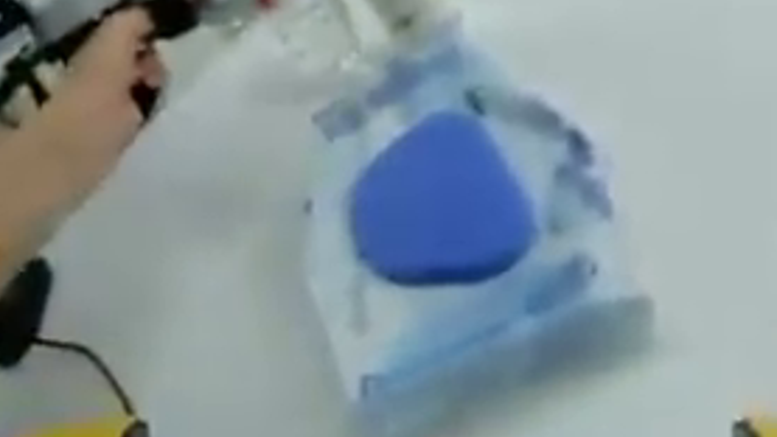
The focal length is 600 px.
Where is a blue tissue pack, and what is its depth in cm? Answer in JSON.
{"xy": [469, 278], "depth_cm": 21.9}
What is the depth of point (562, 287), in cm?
18.4
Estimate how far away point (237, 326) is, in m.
0.265
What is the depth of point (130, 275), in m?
0.341
